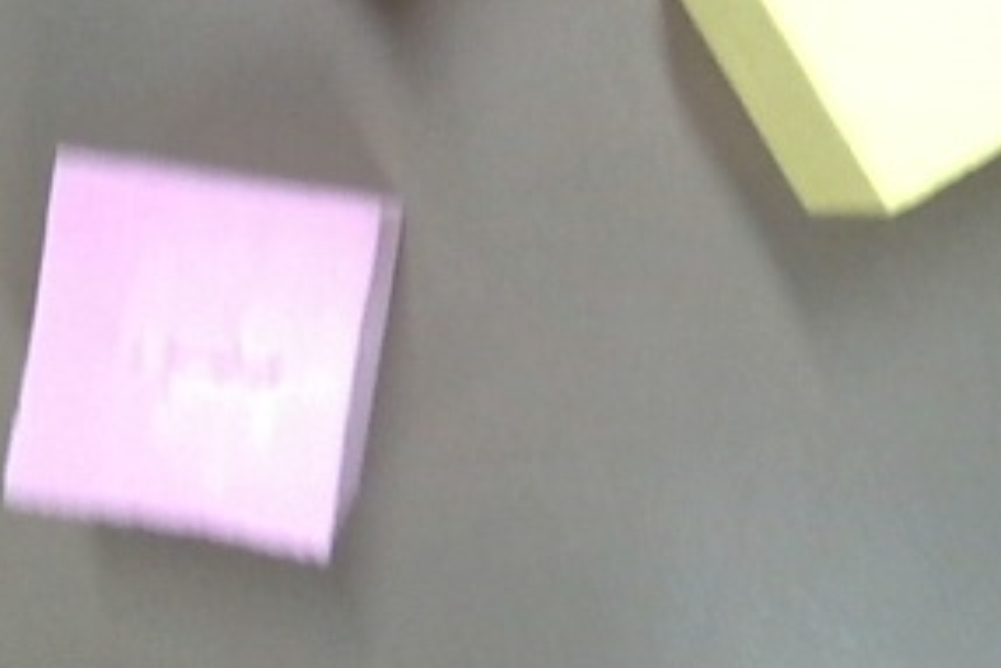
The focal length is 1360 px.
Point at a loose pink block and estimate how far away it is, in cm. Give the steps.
Position in the image: (201, 358)
Edge pixels: (173, 532), (230, 176)
Span in the image = sqrt((230 - 173)^2 + (532 - 176)^2) = 361 px
Physical span ≈ 6.4 cm
Distance = focal length * physical span / span in the image = 1360 * 6.4 / 361 = 24.1 cm
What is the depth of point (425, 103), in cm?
29.5
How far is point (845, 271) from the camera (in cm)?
28.7
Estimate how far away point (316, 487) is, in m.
0.240
